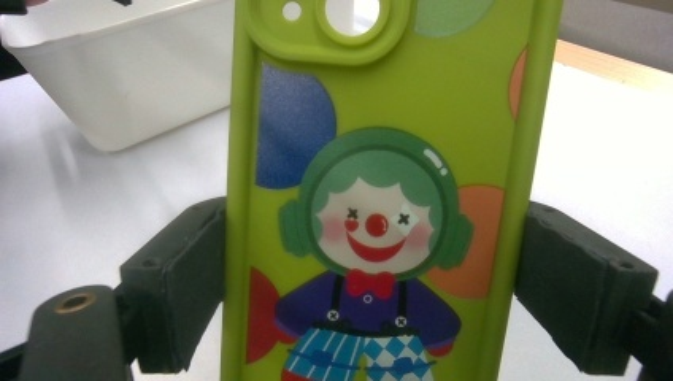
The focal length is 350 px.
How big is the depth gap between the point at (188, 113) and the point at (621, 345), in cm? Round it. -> 24 centimeters.
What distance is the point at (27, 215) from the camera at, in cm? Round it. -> 25 centimeters.
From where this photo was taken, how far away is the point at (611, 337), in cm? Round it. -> 6 centimeters.
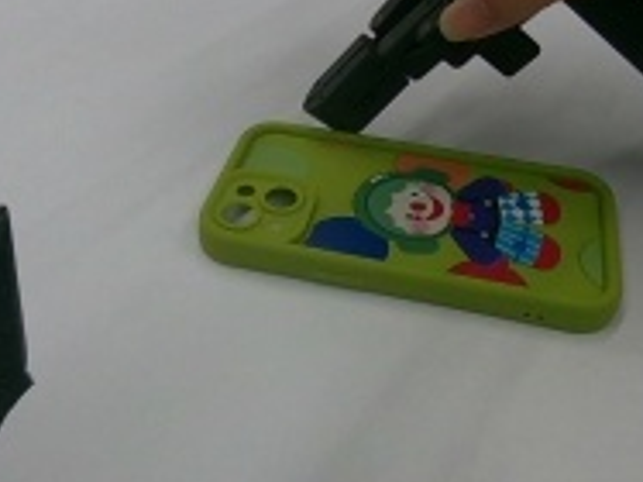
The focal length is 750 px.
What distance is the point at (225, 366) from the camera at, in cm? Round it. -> 24 centimeters.
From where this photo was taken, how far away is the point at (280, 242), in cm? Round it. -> 27 centimeters.
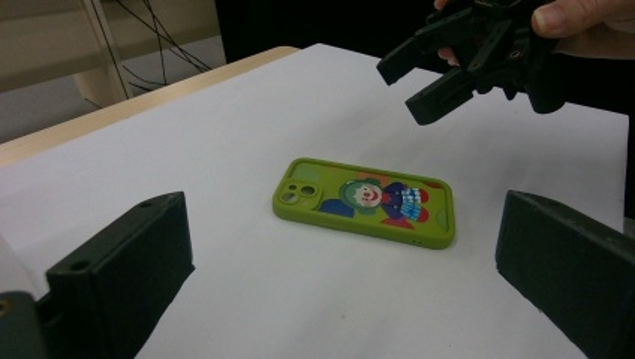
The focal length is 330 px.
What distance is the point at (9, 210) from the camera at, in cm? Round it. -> 28 centimeters.
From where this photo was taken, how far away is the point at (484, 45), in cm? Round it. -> 21 centimeters.
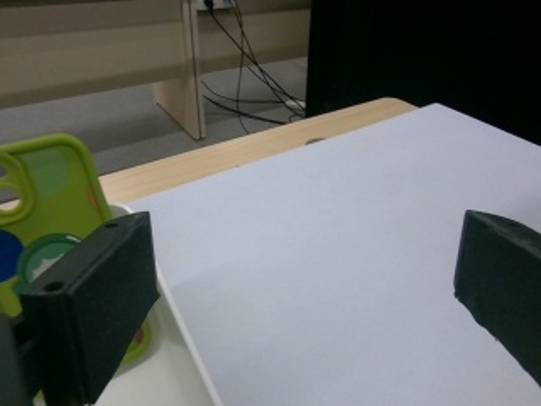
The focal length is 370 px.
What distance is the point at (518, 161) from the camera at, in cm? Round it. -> 49 centimeters.
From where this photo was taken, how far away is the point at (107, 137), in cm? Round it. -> 191 centimeters.
